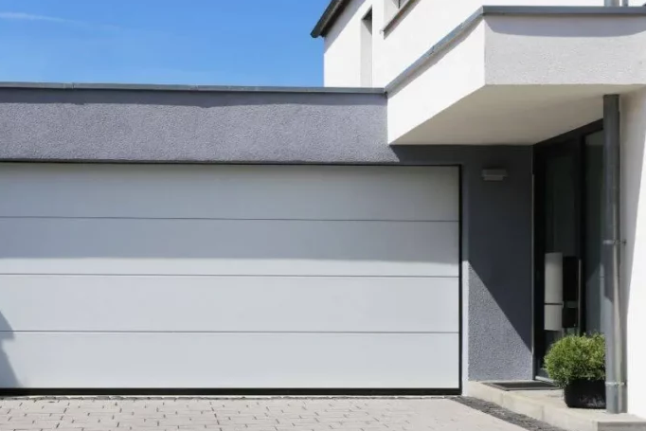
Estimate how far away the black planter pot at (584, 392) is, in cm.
764.5
